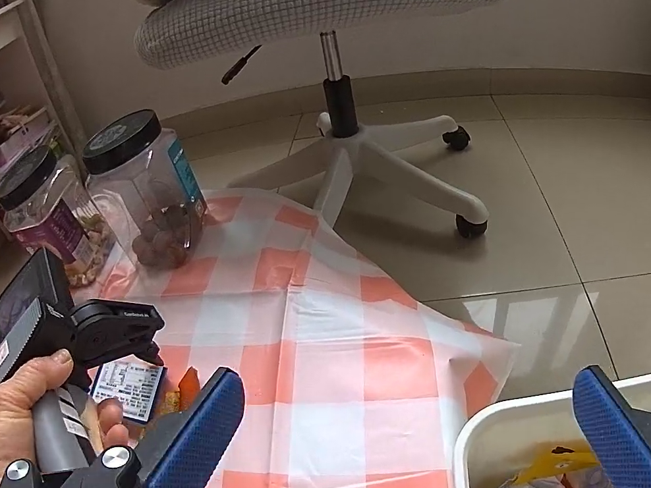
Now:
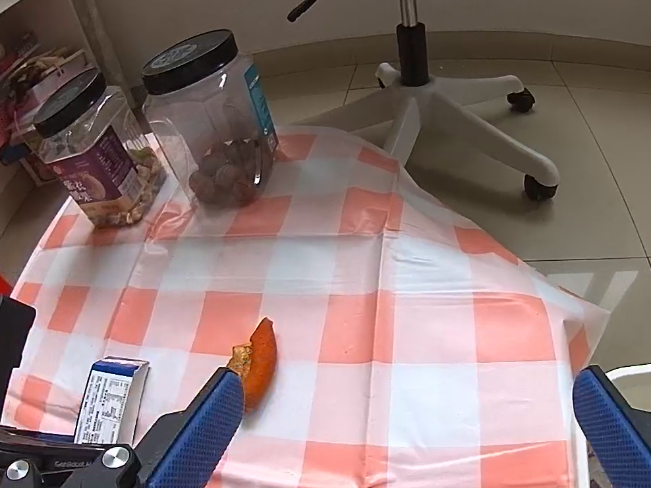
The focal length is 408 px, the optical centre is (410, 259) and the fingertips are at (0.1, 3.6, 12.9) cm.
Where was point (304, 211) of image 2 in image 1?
[225, 270]
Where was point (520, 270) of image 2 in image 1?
[416, 313]
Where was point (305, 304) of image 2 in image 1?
[223, 354]
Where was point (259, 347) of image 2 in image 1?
[186, 392]
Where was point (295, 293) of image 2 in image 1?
[216, 345]
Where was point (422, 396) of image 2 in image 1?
[317, 431]
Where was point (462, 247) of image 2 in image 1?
[363, 296]
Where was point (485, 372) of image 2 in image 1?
[372, 409]
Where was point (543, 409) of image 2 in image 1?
[425, 441]
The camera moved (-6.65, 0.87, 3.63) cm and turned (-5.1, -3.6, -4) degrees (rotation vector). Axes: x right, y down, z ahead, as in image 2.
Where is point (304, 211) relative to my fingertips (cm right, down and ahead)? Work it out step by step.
Match in image 1: (225, 270)
Lens distortion: too large to triangulate
Depth by eye ≈ 36.4 cm
Right of the camera ≈ -9.8 cm
Down from the camera ≈ -4.5 cm
Offset = (right, down, depth) - fingertips = (-9.8, -4.5, 36.4) - (0.1, 3.6, 12.9) = (-9.9, -8.1, 23.5) cm
Would closing now pinch that exact spot? no
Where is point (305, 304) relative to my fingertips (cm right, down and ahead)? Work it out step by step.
Match in image 1: (223, 354)
Lens distortion: too large to triangulate
Depth by eye ≈ 30.3 cm
Right of the camera ≈ -8.1 cm
Down from the camera ≈ 3.4 cm
Offset = (right, down, depth) - fingertips = (-8.1, 3.4, 30.3) - (0.1, 3.6, 12.9) = (-8.2, -0.2, 17.4) cm
Would closing now pinch that exact spot? no
